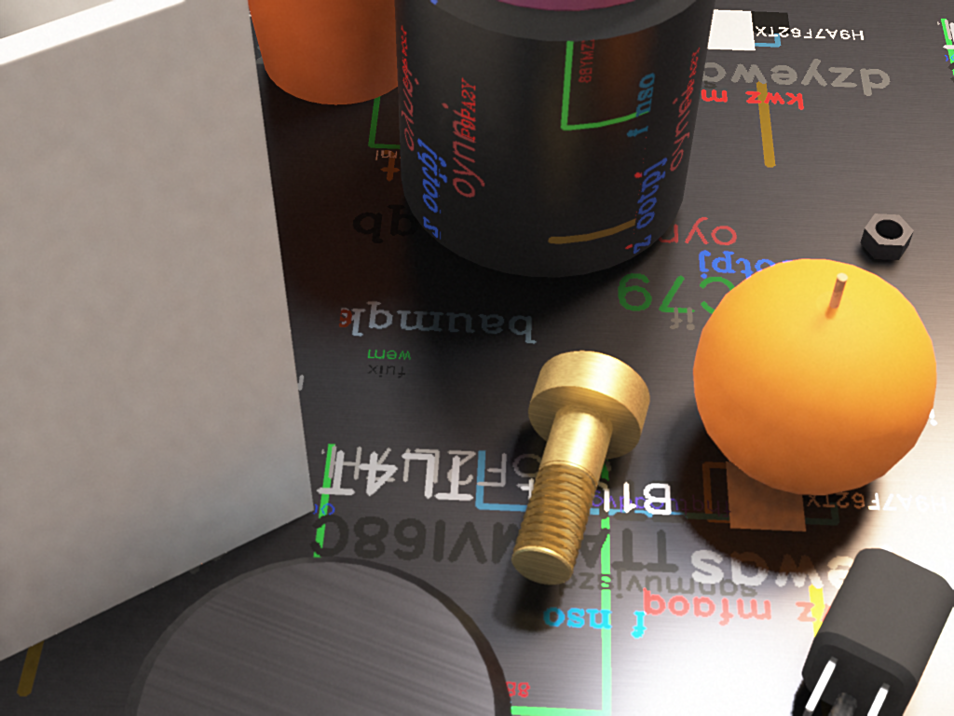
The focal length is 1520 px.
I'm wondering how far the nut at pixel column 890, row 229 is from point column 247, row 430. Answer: Approximately 21.5 centimetres
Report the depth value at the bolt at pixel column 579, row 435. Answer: Approximately 38.9 centimetres
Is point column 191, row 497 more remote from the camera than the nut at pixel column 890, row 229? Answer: No
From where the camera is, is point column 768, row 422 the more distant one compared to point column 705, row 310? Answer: No
